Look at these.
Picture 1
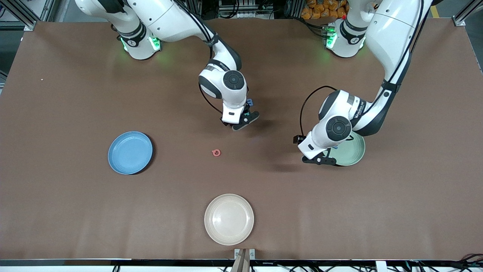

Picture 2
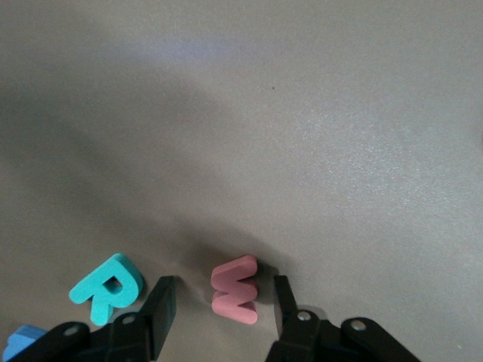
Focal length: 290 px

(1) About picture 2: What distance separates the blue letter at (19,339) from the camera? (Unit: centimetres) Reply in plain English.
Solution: Measured from the camera, the blue letter at (19,339) is 15cm away.
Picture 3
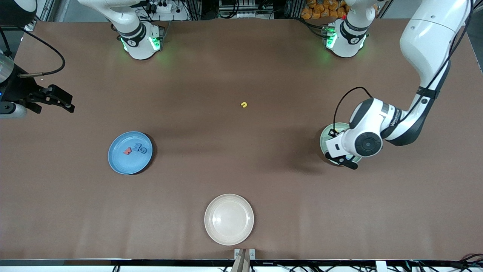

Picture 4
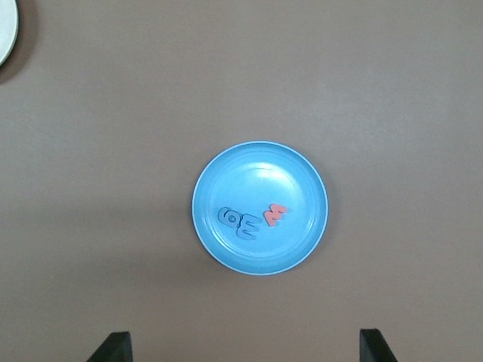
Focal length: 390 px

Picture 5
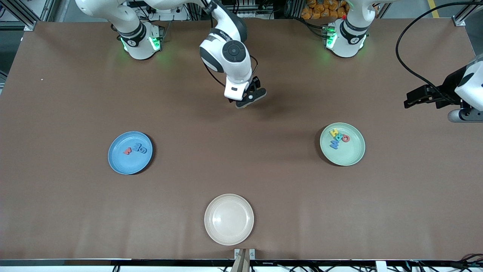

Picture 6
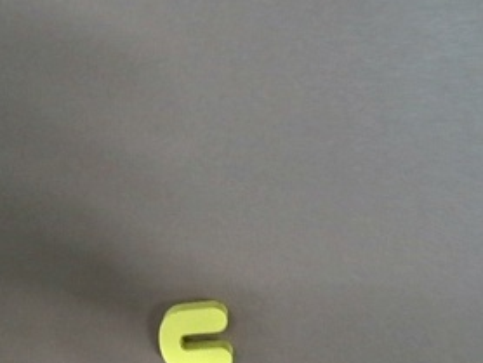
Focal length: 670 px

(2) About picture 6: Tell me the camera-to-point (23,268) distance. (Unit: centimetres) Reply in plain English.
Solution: Point (23,268) lies at roughly 23cm from the camera.
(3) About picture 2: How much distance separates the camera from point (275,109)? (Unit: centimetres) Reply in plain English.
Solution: Point (275,109) sits 14cm from the camera.
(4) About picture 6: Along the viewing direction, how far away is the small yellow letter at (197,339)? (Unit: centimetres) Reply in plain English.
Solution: Measured from the camera, the small yellow letter at (197,339) is 23cm away.
